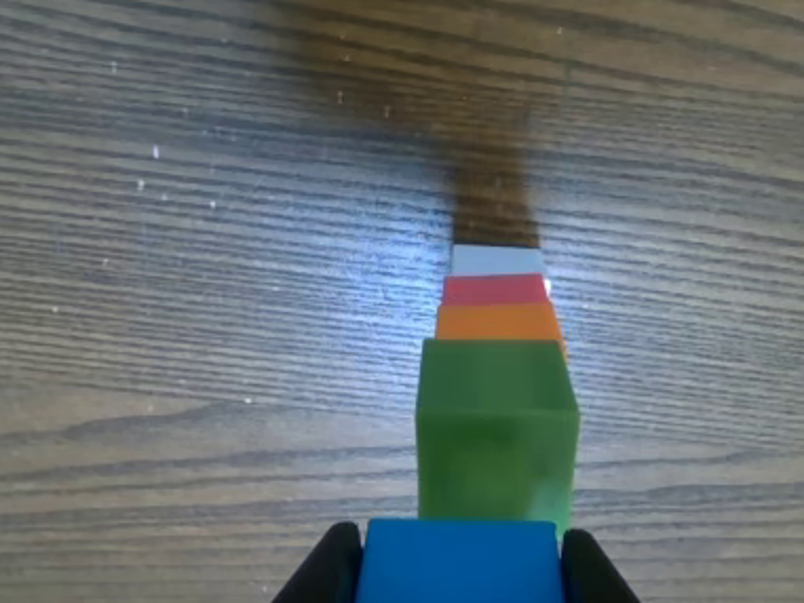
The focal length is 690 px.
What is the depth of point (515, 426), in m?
0.11
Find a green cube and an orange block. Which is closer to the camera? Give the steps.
Green cube: pixel (494, 420), depth ~ 11.0 cm
Orange block: pixel (509, 319), depth ~ 14.1 cm
Comparison: 11.0 < 14.1
Answer: green cube
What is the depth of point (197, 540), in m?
0.25
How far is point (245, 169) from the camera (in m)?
0.19
